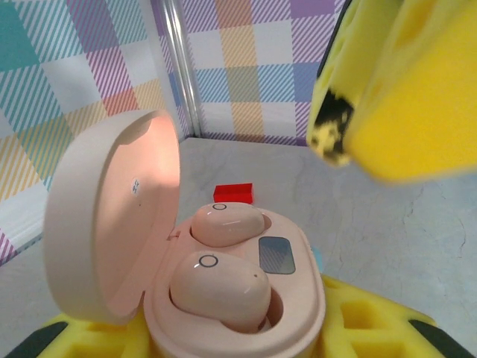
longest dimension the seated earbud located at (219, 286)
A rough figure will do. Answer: 2 cm
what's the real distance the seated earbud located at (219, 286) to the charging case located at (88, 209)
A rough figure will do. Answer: 3 cm
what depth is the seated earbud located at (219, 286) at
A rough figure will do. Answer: 6 cm
